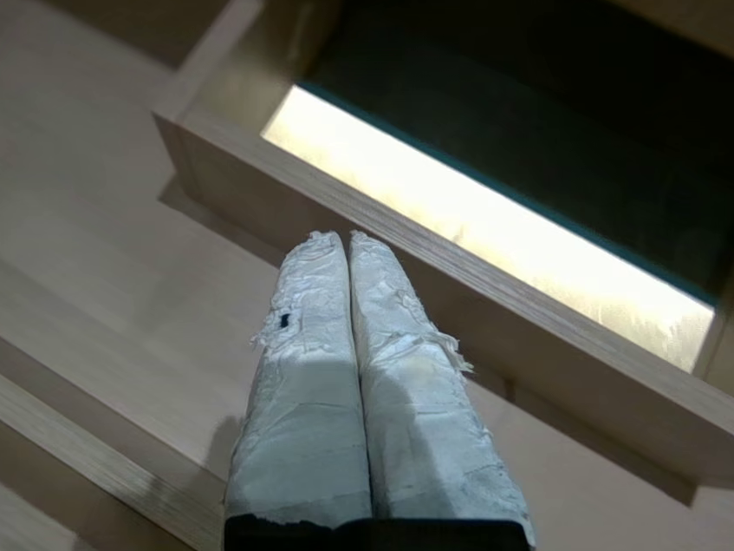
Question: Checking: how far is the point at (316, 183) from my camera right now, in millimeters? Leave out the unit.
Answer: 318

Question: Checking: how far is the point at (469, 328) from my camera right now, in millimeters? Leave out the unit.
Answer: 363

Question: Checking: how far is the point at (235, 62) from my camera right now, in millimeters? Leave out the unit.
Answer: 354

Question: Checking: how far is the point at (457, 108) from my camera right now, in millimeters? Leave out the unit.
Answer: 512

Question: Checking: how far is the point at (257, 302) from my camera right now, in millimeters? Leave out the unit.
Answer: 405

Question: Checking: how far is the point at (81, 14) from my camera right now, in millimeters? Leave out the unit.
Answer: 455

